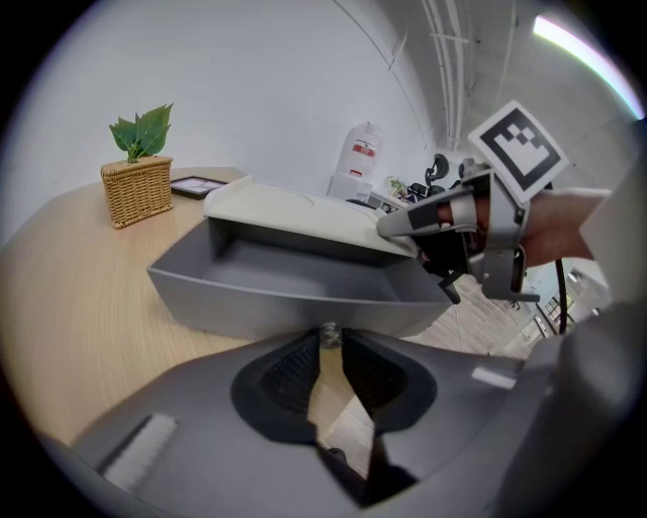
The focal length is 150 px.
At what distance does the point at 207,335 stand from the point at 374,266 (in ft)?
0.731

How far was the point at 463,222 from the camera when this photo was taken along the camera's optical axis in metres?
0.101

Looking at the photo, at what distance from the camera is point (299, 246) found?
0.205m

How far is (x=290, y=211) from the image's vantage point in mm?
163

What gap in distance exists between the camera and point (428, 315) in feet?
0.400

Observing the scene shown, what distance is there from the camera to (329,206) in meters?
0.219

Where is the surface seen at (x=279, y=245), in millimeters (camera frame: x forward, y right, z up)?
(202, -63, 17)

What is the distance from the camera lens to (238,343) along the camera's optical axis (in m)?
0.108

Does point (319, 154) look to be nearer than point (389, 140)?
Yes

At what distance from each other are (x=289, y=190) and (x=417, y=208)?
0.189 meters

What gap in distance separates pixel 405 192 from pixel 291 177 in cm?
236.4

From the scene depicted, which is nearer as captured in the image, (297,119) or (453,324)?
(297,119)

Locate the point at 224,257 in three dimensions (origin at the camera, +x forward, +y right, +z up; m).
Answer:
(0.160, -0.119, 0.000)

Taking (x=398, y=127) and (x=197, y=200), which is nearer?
(x=197, y=200)

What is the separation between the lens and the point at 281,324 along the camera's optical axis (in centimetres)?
10.2

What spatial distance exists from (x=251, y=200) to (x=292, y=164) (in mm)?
1012

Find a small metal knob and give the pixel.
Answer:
(328, 331)

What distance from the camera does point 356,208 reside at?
0.258m
